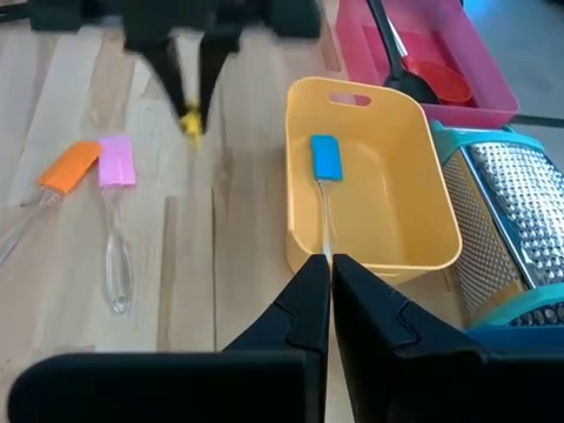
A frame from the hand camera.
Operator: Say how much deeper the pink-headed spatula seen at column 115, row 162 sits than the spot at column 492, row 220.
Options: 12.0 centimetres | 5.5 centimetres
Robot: 5.5 centimetres
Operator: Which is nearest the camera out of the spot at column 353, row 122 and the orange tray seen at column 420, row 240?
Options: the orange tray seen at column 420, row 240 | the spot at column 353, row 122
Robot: the orange tray seen at column 420, row 240
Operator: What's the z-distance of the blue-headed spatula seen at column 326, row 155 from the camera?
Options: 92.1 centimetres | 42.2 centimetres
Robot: 42.2 centimetres
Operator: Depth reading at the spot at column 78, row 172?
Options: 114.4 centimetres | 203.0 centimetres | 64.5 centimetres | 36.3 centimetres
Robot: 36.3 centimetres
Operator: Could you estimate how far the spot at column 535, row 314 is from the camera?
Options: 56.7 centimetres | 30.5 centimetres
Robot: 30.5 centimetres
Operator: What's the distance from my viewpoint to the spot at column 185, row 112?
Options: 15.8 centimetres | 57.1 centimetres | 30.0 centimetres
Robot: 30.0 centimetres
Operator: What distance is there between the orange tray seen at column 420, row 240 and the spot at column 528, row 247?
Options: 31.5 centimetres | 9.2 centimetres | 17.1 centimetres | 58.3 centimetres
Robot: 9.2 centimetres
